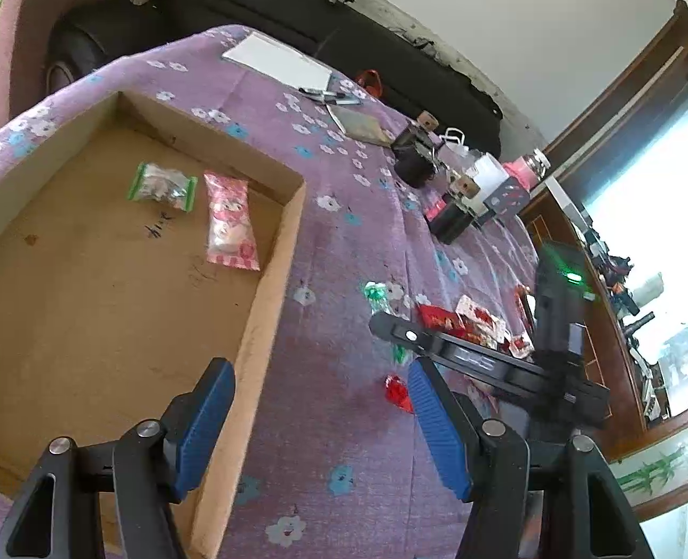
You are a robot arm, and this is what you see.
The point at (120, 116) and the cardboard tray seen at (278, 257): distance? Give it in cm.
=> ~20.8 centimeters
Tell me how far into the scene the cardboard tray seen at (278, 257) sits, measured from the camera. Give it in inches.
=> That's 9.6 inches.
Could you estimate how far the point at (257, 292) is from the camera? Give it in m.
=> Roughly 0.236 meters.
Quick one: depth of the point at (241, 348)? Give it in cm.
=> It's about 20.6 centimeters away.
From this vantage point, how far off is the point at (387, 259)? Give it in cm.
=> It's roughly 36.0 centimeters from the lens.
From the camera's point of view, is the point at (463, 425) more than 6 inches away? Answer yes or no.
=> No.
